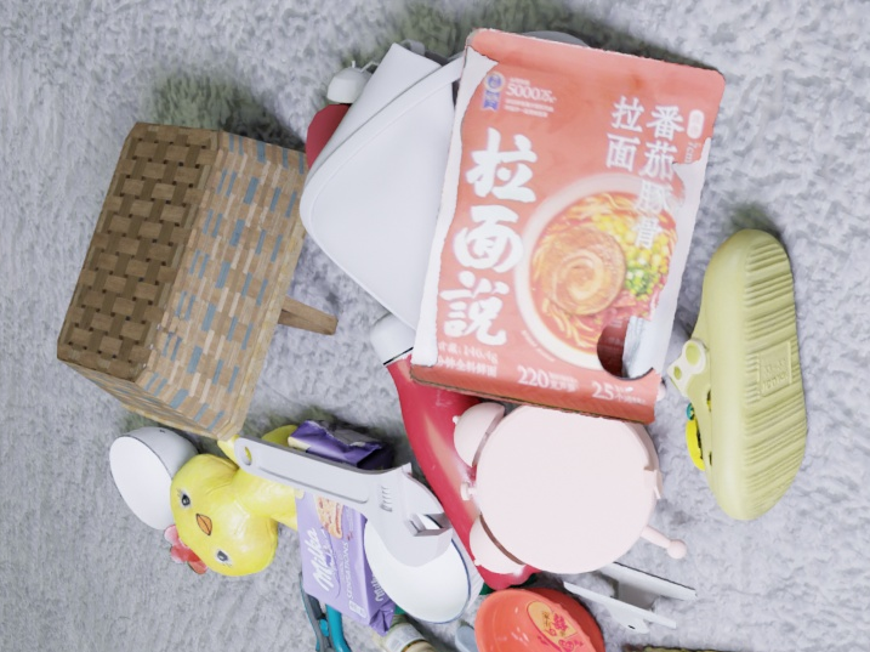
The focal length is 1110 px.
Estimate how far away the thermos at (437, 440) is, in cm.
90.1
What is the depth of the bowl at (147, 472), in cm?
120.8
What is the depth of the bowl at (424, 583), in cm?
98.1
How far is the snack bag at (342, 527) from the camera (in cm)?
104.6
